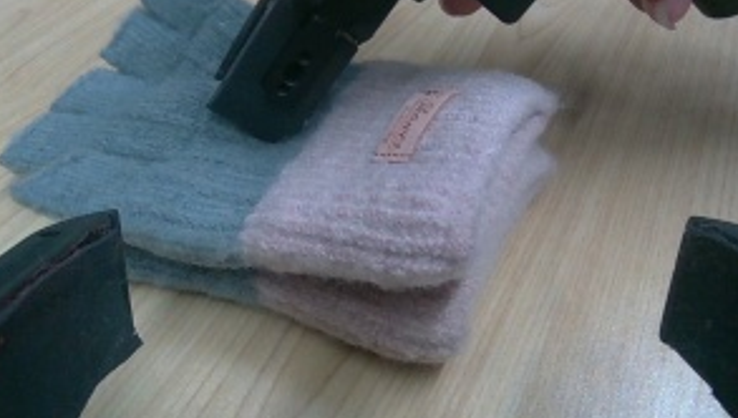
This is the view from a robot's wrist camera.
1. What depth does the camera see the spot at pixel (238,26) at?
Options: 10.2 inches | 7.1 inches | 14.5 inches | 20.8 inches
7.1 inches
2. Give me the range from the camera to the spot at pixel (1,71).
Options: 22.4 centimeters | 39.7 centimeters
22.4 centimeters
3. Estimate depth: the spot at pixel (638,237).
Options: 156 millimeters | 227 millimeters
156 millimeters
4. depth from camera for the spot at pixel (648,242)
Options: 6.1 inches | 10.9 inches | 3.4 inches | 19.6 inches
6.1 inches
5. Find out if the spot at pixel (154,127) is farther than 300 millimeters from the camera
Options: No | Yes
No
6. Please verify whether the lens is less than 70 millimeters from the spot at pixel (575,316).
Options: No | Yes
No
